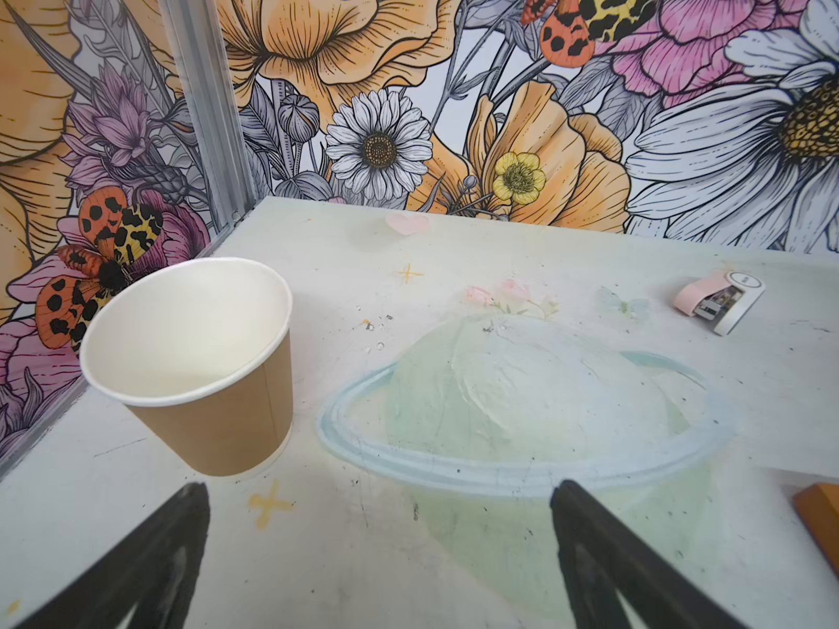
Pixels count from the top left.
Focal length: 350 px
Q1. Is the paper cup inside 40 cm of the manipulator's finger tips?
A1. yes

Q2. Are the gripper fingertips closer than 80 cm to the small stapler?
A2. yes

